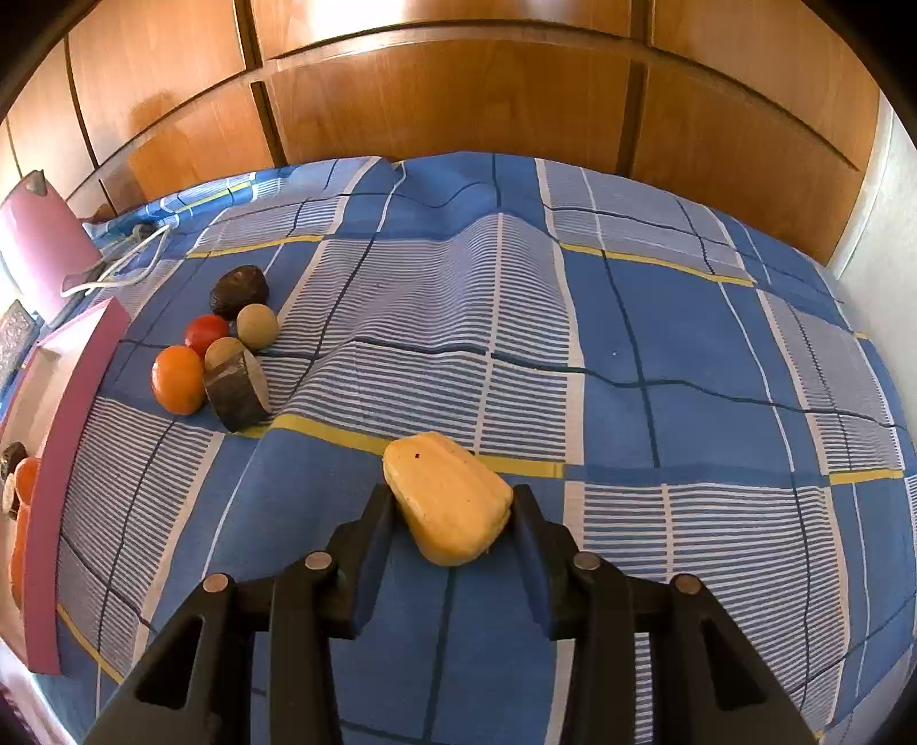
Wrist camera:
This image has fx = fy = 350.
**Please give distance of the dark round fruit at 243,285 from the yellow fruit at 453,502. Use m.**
0.185 metres

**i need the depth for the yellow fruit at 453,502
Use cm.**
10.7 centimetres

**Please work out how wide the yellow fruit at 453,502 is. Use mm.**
34 millimetres

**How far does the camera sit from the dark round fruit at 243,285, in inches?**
7.3 inches

